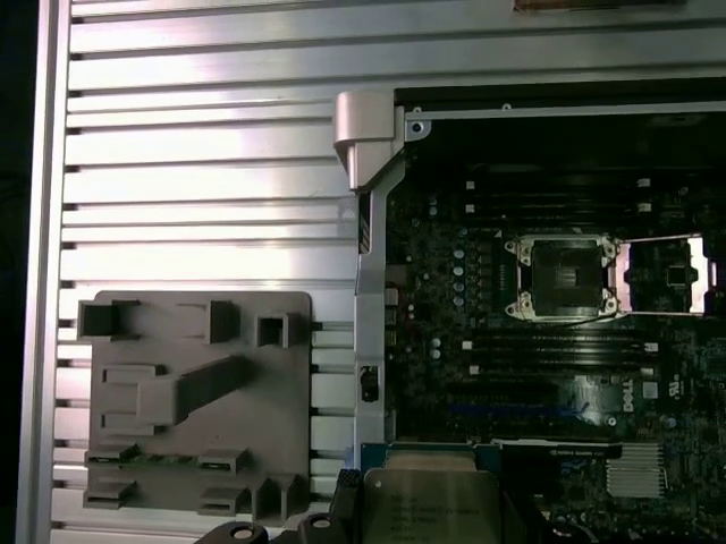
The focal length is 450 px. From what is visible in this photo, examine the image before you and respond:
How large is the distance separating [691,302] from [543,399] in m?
0.128

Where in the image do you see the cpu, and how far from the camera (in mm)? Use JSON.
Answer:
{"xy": [437, 503], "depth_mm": 136}

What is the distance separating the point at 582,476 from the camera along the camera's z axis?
13.97 inches

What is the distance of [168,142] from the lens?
43.9 cm

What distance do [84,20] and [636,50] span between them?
21.15 inches

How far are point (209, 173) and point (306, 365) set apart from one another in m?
0.206

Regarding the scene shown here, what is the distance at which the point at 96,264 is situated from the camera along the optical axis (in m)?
0.445

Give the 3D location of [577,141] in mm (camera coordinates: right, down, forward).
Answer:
(137, -88, 285)

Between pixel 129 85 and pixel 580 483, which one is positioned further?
pixel 129 85

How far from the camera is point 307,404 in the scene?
40.6 centimetres

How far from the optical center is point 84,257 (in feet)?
1.467

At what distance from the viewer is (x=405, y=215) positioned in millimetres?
385

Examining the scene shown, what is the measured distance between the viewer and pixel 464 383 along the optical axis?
0.371 metres

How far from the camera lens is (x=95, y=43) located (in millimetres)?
454

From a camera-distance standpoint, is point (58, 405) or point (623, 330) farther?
point (58, 405)

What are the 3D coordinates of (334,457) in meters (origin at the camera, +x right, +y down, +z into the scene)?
(-0.026, 0.162, 0.407)

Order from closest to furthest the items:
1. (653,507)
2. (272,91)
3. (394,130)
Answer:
(394,130)
(653,507)
(272,91)

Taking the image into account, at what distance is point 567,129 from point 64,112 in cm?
47.8
